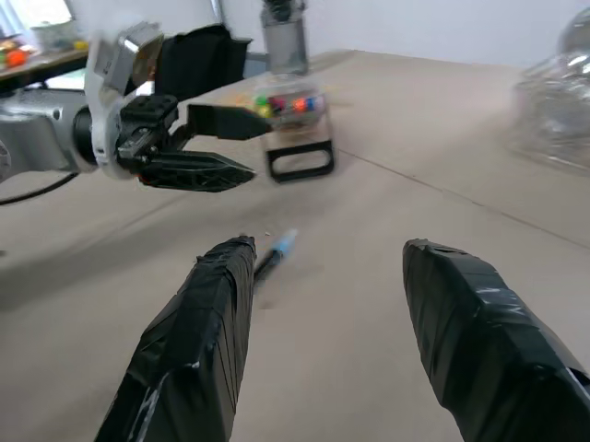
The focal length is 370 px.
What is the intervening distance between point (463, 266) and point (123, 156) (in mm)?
248

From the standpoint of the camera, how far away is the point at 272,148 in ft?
1.351

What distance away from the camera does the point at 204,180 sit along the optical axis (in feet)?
0.878

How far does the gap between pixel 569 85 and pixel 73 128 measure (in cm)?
41.3

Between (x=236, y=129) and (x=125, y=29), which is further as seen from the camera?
(x=236, y=129)

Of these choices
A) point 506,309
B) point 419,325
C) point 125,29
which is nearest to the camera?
point 506,309

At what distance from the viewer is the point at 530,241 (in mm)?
266

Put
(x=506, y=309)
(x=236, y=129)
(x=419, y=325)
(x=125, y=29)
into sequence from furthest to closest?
(x=236, y=129)
(x=125, y=29)
(x=419, y=325)
(x=506, y=309)

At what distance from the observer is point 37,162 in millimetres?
281

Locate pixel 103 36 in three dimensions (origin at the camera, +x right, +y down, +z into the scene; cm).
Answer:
(-12.1, -12.0, 23.2)

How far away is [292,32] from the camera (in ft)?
2.241

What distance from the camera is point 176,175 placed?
0.269 m

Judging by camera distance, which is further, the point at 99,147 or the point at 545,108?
the point at 545,108

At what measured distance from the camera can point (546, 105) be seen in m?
0.333

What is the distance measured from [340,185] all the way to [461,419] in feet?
1.047

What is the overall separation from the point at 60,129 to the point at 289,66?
524 millimetres

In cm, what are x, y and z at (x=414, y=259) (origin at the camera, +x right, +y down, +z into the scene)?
(3.1, 1.0, 9.2)

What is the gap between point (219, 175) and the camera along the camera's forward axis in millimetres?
264

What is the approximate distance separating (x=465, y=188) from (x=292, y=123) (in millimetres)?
189

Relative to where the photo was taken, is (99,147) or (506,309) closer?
(506,309)

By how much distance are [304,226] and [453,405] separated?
10.32 inches

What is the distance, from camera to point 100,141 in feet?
0.846

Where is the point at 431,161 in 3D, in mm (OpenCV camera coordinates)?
(148, -62, 382)
